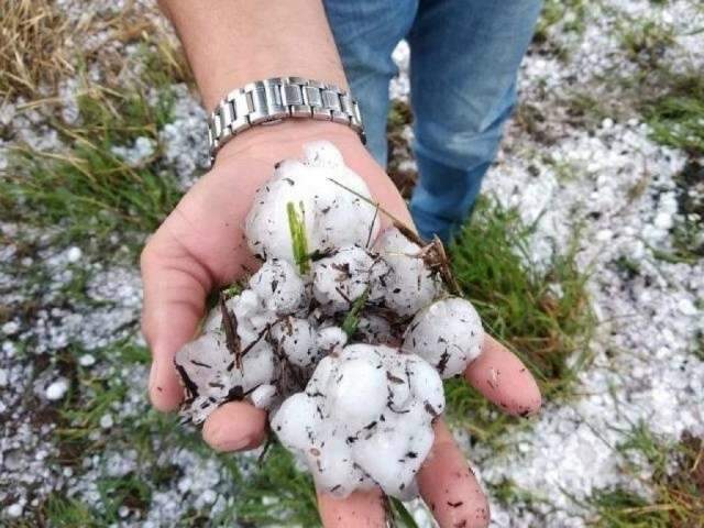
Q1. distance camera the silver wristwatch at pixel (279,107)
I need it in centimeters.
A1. 53.4cm

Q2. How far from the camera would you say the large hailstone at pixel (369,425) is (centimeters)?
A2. 47.0cm

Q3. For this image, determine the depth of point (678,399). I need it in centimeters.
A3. 68.7cm

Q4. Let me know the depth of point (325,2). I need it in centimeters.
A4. 56.1cm

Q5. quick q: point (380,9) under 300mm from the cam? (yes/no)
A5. no

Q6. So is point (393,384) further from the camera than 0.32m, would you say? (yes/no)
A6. yes

